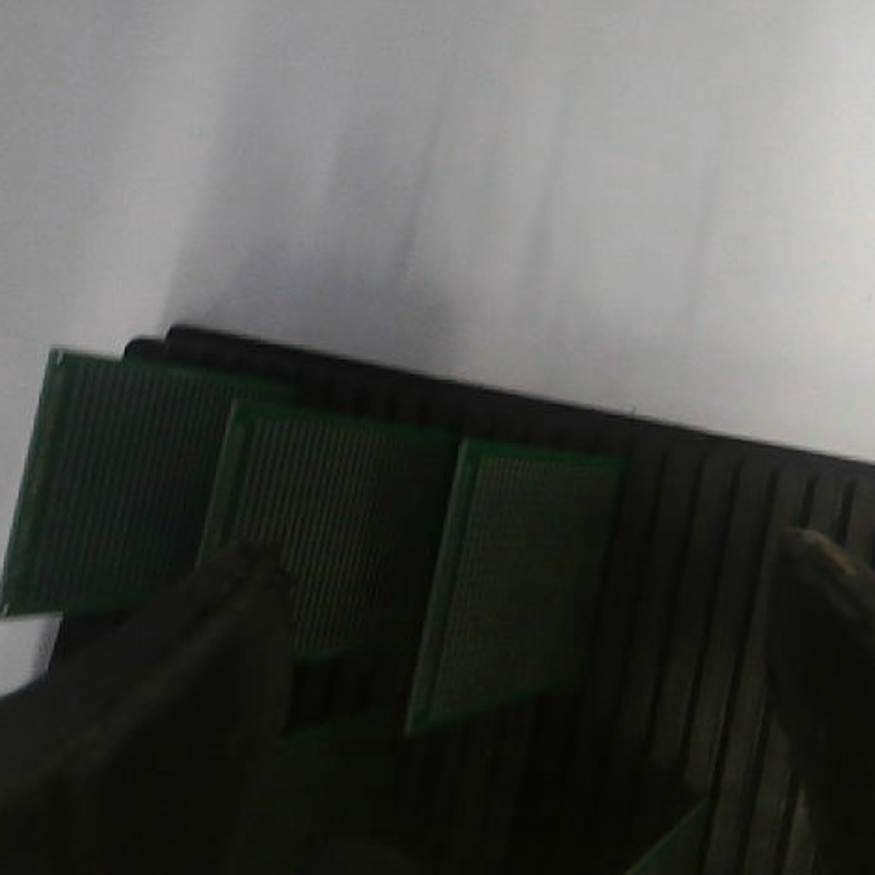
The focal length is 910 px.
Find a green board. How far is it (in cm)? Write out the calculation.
Location: (127, 438)
Edges: (121, 608), (171, 368)
Size in pixels = sqrt((171 - 121)**2 + (608 - 368)**2) = 245 px
Actual size ~ 5.7 cm
Depth = focal length * actual size / size in pixels = 910 * 5.7 / 245 = 21.2 cm
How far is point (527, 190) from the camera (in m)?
0.298
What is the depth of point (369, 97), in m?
0.311
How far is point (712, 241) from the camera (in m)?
0.287
